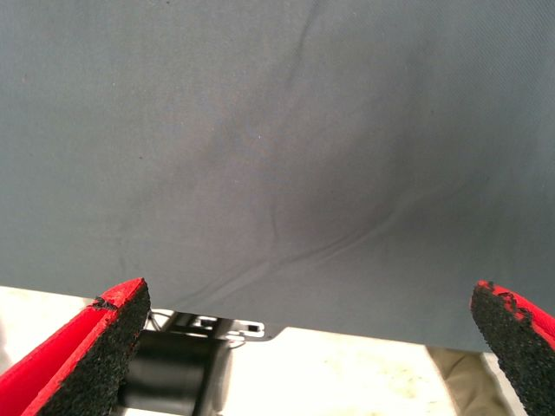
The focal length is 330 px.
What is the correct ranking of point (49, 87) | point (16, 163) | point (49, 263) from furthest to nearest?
1. point (49, 263)
2. point (16, 163)
3. point (49, 87)

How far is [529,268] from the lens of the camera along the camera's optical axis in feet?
0.775

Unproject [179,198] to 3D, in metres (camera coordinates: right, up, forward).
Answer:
(-0.072, 0.003, 0.234)

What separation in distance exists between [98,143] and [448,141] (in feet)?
0.729

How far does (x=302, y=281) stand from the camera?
0.259m

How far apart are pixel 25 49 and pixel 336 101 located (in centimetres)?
18.5

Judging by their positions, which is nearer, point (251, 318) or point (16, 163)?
point (16, 163)

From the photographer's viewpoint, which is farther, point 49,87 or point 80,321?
point 49,87

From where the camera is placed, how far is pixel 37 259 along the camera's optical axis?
0.262m

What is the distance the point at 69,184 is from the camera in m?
0.231

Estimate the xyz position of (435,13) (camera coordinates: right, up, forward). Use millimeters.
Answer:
(79, 99, 171)

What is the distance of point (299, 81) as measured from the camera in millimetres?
195

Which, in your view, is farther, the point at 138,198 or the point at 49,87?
the point at 138,198

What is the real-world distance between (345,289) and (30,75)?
25.4cm

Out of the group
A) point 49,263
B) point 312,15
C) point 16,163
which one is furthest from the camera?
point 49,263

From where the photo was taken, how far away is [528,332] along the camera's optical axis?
7.4cm

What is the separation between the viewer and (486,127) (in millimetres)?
197

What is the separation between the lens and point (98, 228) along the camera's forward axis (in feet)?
0.812

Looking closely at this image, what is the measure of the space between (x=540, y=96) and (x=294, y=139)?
14.2 centimetres

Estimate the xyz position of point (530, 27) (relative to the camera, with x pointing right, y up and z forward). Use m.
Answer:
(0.127, 0.091, 0.170)

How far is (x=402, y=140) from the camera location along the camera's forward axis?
0.673ft

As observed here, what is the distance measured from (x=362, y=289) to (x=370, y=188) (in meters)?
0.084

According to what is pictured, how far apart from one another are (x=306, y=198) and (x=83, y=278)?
19.4 centimetres
